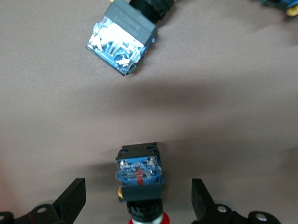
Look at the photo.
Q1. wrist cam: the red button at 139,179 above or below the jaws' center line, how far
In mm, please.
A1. 9mm up

